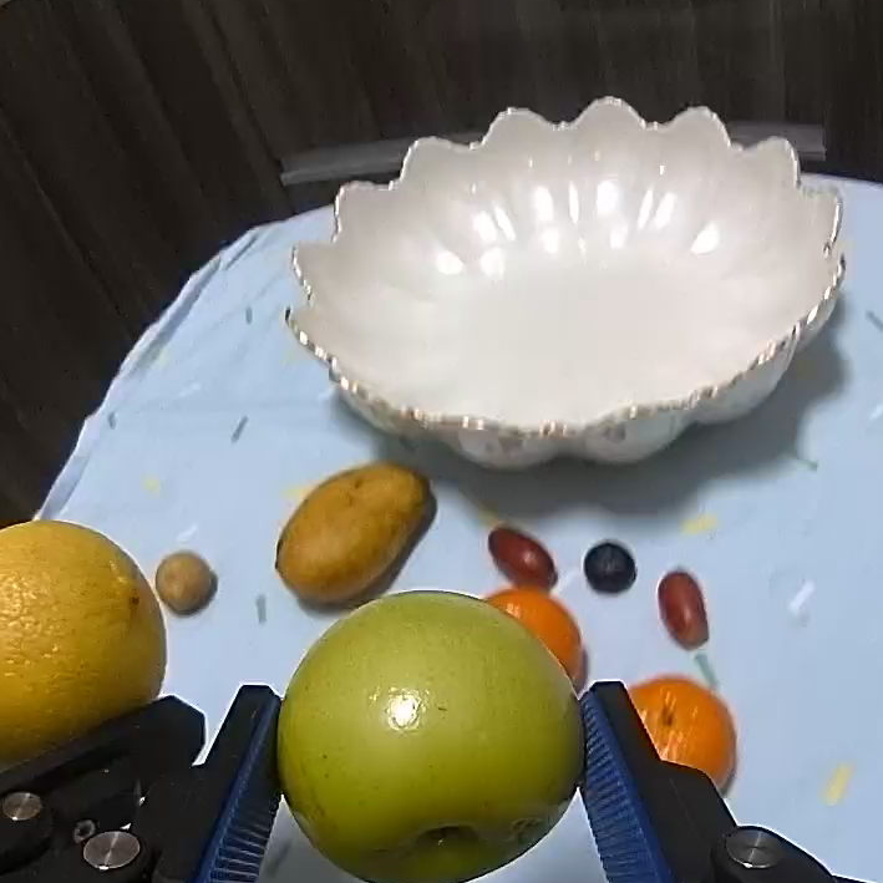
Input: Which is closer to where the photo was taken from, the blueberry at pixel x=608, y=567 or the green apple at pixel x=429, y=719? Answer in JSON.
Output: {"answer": "green apple"}
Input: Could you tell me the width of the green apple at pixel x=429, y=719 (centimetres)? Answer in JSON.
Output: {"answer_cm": 4.5}
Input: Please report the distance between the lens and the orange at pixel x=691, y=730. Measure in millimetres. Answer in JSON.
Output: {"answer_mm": 223}
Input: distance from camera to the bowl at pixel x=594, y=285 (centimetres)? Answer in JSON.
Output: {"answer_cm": 43.0}
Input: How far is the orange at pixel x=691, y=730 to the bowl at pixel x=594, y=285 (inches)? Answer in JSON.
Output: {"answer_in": 11.3}
